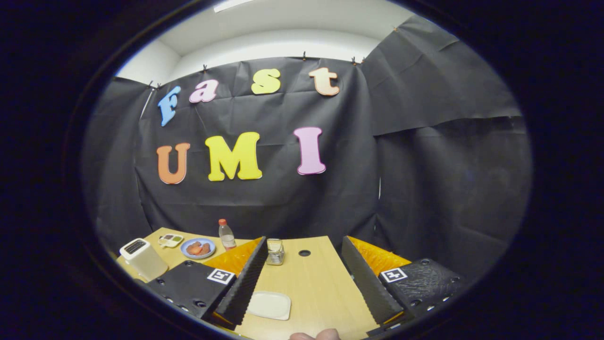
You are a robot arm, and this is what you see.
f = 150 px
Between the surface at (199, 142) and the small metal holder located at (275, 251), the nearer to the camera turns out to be the small metal holder located at (275, 251).
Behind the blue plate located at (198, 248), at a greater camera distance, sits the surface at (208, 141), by 28.4 centimeters.
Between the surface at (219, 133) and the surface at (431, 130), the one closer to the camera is the surface at (431, 130).
